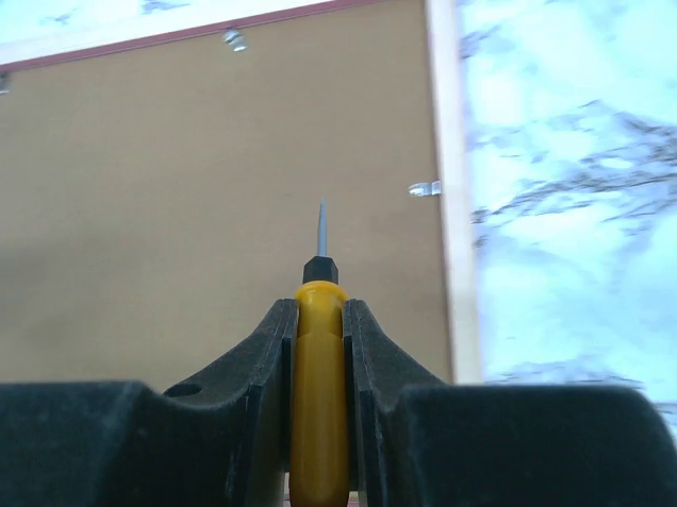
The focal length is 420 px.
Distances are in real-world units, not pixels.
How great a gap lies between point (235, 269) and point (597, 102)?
0.24 metres

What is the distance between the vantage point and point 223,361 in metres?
0.09

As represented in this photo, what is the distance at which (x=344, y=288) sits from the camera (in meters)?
0.26

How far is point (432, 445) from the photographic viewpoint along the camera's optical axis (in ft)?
0.10

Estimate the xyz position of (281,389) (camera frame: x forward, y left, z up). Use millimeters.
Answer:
(85, 12, -28)

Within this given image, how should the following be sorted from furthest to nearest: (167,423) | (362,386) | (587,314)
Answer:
(587,314), (362,386), (167,423)

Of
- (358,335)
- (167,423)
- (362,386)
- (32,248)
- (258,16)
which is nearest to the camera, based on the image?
(167,423)

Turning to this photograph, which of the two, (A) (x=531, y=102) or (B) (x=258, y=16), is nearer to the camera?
(A) (x=531, y=102)

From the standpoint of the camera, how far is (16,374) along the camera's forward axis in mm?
304

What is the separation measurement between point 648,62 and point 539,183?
8.8cm

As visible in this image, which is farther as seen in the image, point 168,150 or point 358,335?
point 168,150

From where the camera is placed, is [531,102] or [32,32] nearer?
[531,102]

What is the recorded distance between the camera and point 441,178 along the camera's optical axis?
248mm

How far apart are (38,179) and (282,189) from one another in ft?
0.61

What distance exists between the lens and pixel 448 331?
0.24 m

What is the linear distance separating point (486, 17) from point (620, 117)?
0.318 ft

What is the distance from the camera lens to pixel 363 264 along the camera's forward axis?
0.25m

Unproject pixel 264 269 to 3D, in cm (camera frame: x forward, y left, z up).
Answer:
(26.5, 4.7, -1.0)

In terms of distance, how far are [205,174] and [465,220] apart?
0.552ft

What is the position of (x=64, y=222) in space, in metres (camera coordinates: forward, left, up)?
(0.296, 0.195, 0.022)

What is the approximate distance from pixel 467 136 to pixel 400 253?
0.268 feet

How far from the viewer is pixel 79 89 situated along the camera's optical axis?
295 millimetres

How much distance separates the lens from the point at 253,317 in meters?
0.27
